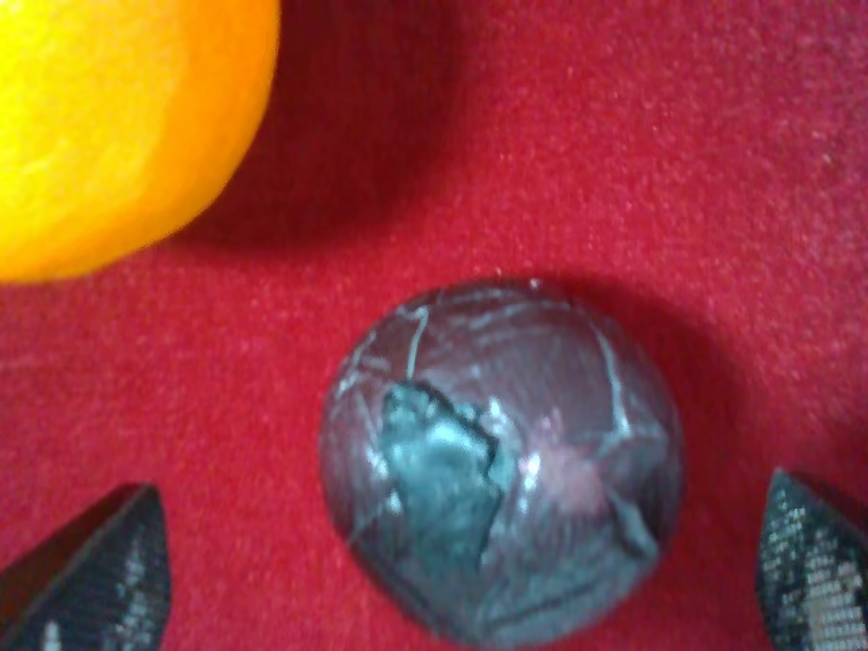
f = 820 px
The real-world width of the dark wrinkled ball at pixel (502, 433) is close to 0.056 metres.
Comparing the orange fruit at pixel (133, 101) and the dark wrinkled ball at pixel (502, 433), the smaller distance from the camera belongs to the orange fruit.
